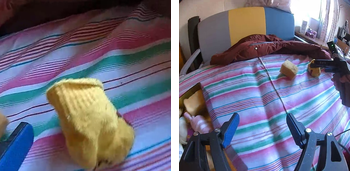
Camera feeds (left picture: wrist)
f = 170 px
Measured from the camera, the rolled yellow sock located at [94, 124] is 4.2 inches away.
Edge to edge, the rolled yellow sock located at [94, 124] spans 1.7 inches.
